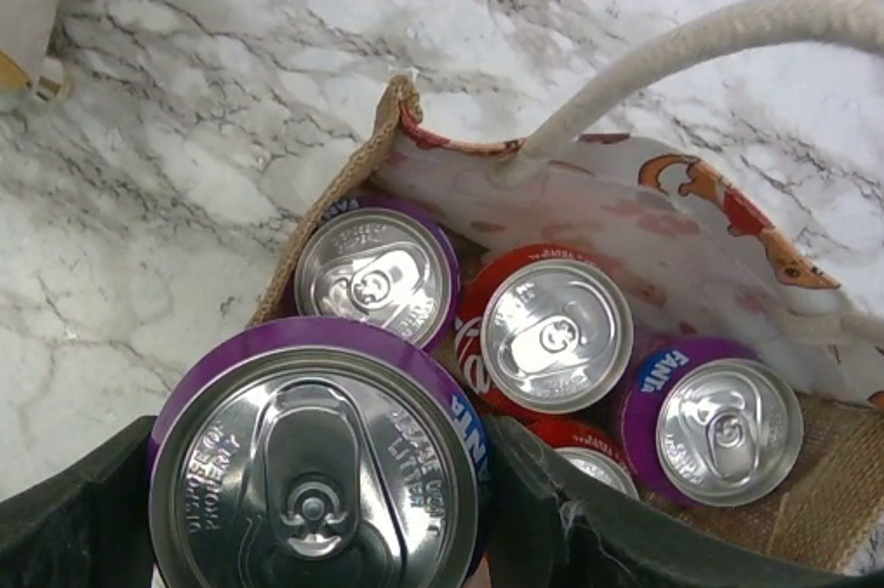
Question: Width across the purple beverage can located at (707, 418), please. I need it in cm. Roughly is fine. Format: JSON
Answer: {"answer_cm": 6}

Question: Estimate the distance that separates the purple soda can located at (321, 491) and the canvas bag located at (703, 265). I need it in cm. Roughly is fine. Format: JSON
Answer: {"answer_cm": 19}

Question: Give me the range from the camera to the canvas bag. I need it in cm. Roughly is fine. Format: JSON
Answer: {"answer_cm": 24}

